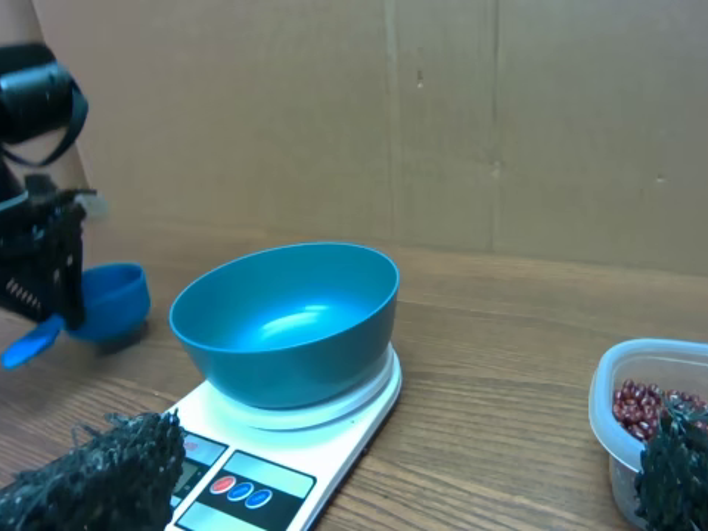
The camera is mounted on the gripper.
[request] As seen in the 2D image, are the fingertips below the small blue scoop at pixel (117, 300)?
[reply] yes
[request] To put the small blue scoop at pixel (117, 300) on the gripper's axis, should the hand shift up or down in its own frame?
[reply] down
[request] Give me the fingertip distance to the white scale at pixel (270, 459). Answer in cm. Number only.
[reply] 25.4
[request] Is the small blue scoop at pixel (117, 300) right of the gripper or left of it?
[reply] left
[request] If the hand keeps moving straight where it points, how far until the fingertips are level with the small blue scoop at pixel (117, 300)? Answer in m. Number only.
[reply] 0.316
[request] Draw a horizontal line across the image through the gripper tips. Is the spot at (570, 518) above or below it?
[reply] below
